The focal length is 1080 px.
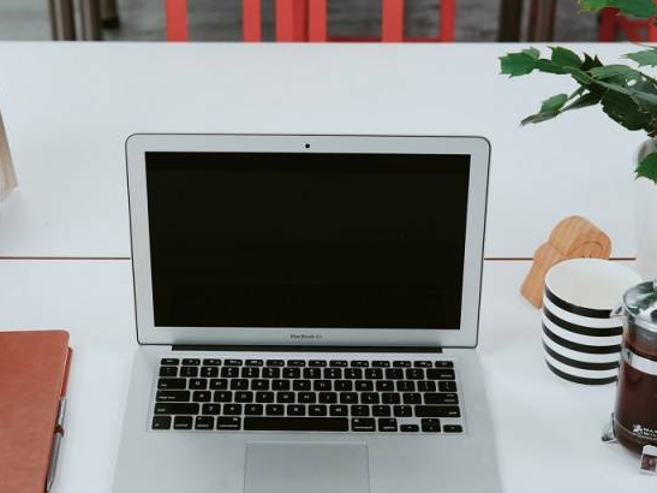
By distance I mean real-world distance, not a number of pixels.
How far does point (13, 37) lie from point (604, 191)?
3.07 meters

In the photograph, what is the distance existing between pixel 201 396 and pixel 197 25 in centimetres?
330

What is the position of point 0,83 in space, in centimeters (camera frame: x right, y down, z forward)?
(-52, -26, 170)

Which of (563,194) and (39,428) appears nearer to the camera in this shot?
(39,428)

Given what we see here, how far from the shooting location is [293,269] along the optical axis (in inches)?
42.2

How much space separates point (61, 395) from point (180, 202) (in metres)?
0.22

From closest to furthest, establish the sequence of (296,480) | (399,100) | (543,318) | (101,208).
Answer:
(296,480)
(543,318)
(101,208)
(399,100)

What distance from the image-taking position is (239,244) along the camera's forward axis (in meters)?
1.07

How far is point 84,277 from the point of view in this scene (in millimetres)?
1236

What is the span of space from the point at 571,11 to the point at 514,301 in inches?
130

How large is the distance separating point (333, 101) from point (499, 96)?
0.25 meters

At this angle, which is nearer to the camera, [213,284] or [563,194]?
[213,284]

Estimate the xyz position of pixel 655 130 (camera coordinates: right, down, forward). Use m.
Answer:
(0.32, -0.11, 1.09)

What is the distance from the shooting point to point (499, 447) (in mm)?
985

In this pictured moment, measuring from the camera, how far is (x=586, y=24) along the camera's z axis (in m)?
4.14

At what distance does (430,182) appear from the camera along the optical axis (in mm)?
1048

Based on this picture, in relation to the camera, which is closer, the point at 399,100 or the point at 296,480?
the point at 296,480

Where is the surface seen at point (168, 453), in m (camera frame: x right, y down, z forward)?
(-0.14, 0.18, 0.95)

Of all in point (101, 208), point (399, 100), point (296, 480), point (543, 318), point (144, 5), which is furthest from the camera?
point (144, 5)

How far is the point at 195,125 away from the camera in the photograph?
157cm

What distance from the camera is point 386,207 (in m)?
1.06

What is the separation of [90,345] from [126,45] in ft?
2.76

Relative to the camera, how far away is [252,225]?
1.06 m
